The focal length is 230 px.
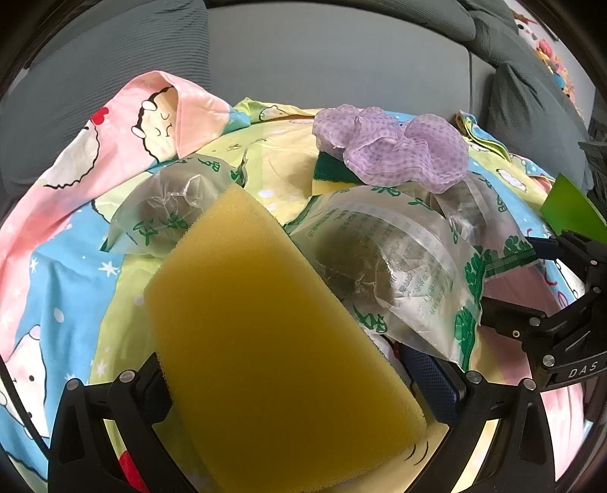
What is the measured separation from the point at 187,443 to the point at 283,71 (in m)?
0.543

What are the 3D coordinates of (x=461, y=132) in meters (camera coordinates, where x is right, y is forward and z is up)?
(0.401, 0.423, 0.317)

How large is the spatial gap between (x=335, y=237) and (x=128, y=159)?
0.257 metres

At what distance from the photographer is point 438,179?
106 millimetres

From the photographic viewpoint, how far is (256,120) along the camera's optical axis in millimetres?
397

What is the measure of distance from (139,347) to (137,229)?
6.4 cm

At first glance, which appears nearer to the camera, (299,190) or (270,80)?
(299,190)

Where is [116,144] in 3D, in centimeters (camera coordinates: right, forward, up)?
(-20.4, 17.4, 12.6)

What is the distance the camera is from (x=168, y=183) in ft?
0.331

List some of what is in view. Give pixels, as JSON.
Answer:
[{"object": "yellow rectangular foam sponge", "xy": [265, 322]}]

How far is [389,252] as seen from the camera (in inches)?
2.70

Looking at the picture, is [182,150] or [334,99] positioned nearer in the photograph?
[182,150]

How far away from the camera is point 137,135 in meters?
0.198

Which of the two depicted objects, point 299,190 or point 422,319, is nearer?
point 422,319

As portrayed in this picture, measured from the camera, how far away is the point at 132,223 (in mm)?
103

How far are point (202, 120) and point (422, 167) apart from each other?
0.932ft

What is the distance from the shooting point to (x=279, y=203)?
6.88 inches

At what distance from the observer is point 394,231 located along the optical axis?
72 millimetres
